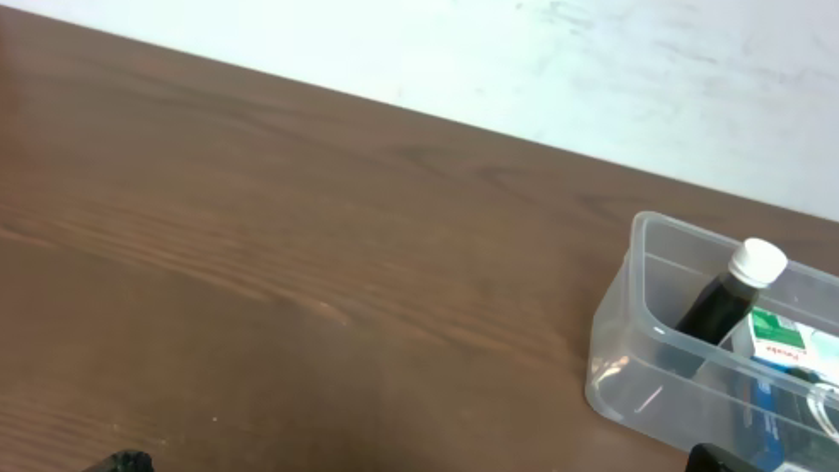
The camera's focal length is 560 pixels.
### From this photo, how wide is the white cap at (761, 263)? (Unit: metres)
roughly 0.030 m

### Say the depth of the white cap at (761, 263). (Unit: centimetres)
Roughly 35.9 cm.

